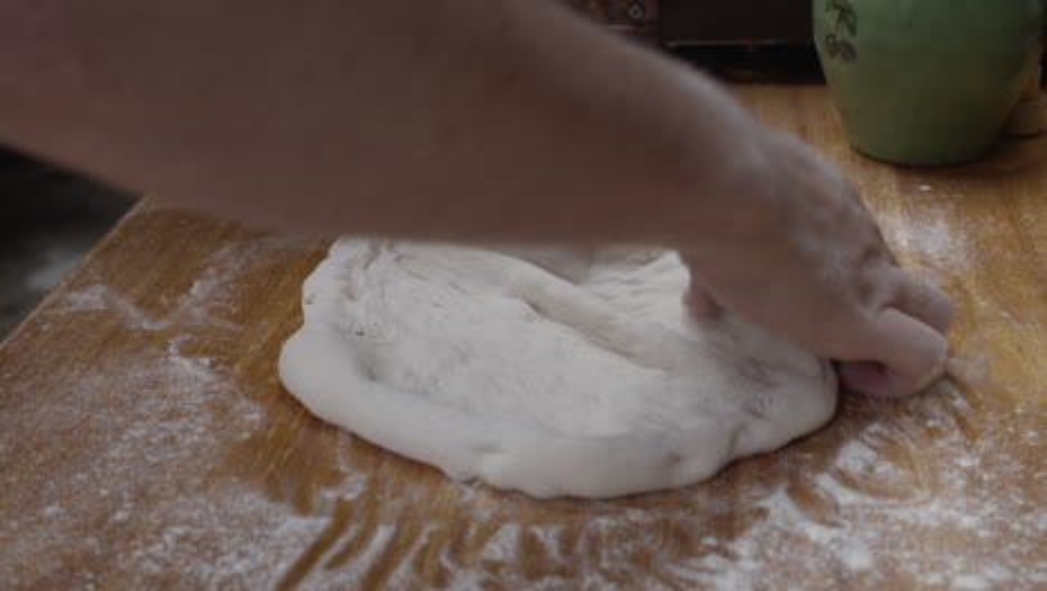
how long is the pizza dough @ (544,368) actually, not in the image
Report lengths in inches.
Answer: 10.6 inches.
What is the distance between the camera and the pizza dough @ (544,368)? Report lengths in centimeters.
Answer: 83.9 centimeters.
